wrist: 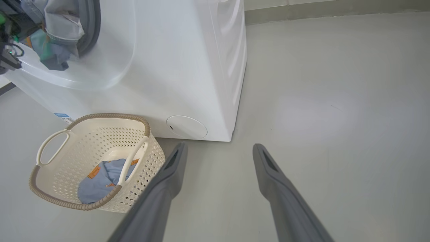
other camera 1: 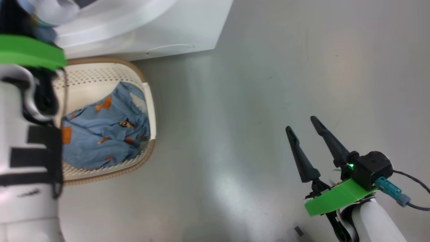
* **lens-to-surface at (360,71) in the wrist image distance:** 53.1 centimeters
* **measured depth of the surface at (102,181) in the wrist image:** 41.6 centimeters
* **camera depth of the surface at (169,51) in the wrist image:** 25.6 centimeters
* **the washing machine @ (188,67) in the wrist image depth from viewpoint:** 27.2 centimeters
